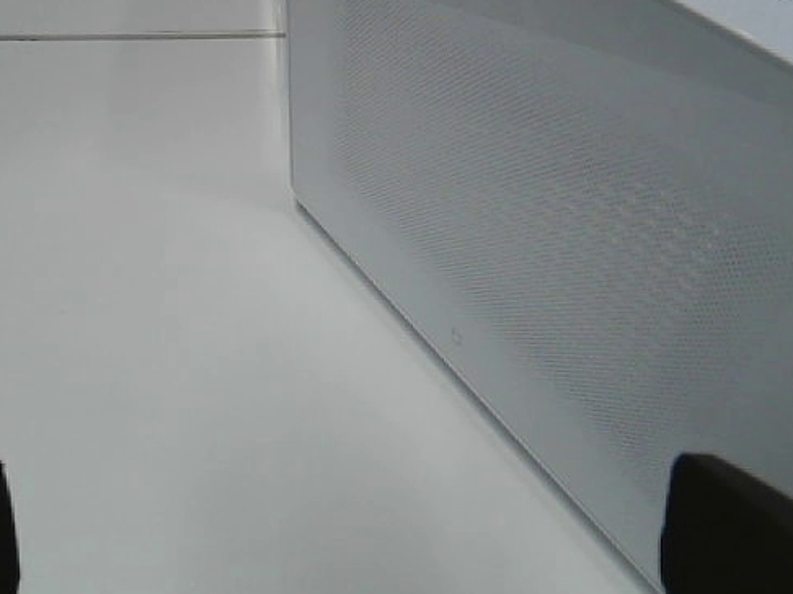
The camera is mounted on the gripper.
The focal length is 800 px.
For alignment with the white microwave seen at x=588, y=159, would you move the gripper left or right?
Answer:
From what I can see, right.
Teleop check — nudging the hand 0.4 m forward, would it still be short of the white microwave? Write 1 for yes and 0 for no.
Answer:
0
Vertically, in the gripper's view, how far is the white microwave from the jaws' center line in metres?
Answer:
Jog 0.019 m up.
